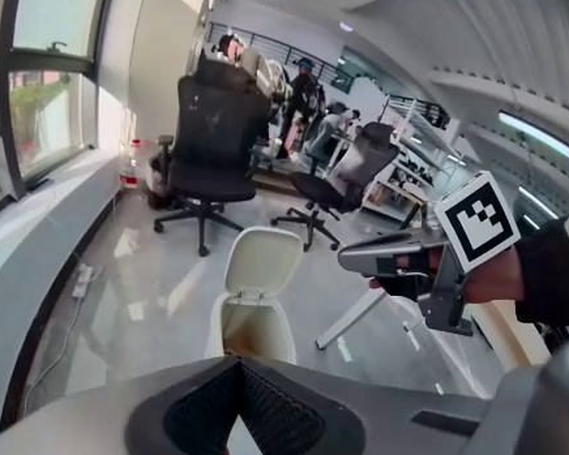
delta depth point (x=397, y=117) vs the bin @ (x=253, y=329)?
233.9 centimeters
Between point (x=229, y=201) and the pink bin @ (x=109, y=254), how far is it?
I can't see the pink bin here.
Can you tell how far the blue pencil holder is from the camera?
I can't see the blue pencil holder here.
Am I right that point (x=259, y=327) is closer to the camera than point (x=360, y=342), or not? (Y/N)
Y
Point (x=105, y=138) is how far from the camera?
110.6 centimeters
